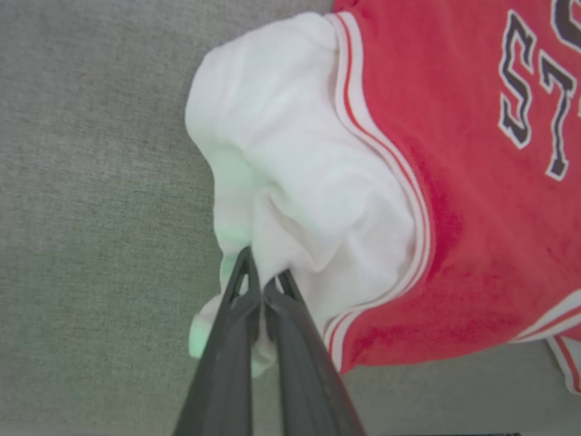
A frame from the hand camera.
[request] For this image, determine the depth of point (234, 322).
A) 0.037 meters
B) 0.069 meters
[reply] B
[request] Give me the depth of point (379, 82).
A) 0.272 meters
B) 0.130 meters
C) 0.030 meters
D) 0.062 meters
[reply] B
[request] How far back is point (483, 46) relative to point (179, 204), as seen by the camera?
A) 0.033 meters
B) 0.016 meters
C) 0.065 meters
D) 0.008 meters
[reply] A
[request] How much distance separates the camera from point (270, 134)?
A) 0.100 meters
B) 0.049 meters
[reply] A
